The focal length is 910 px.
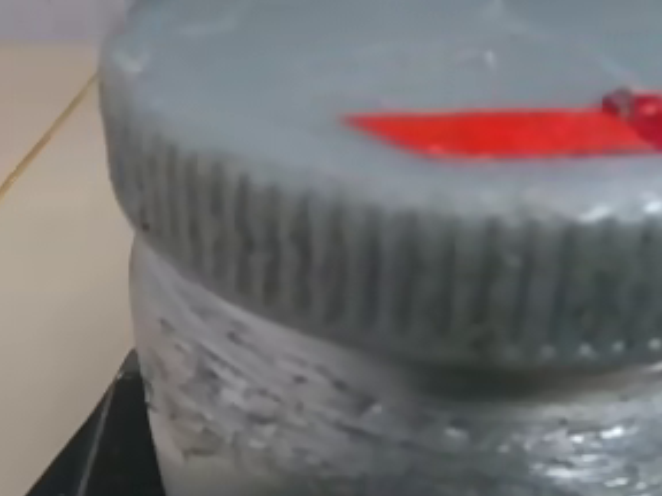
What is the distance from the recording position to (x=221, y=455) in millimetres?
55

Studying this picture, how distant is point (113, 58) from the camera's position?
56 mm

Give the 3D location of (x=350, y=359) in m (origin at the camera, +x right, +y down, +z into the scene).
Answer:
(0.001, 0.006, 0.050)

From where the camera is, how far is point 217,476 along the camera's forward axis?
56mm

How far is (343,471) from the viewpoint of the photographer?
0.052 m

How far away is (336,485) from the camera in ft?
0.172

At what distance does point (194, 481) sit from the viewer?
0.058 m

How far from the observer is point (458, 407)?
0.050m

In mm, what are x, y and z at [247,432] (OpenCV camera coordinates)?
(-5, 11, 53)

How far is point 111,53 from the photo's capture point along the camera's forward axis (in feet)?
0.185

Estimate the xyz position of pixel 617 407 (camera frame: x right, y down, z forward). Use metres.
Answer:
(0.016, 0.009, 0.051)

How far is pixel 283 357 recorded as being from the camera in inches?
2.02
